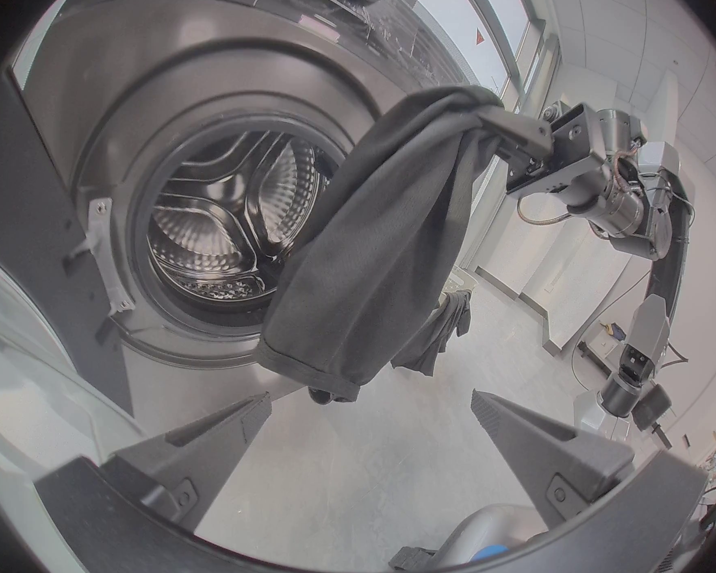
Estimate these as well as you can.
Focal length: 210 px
Distance of the surface at (375, 424) from the lens?

0.558 meters

What's the distance to the surface at (457, 242) from the camera position?

0.126 meters

How far into the scene is the surface at (487, 133), counting from the camera?

0.112 meters

Looking at this photo, what's the depth of the surface at (486, 207)?

1.753 meters

What's the depth of the surface at (247, 171) in this frame?

0.406 meters

Checking: how far is the surface at (446, 442) from my camera right now?

0.552 meters

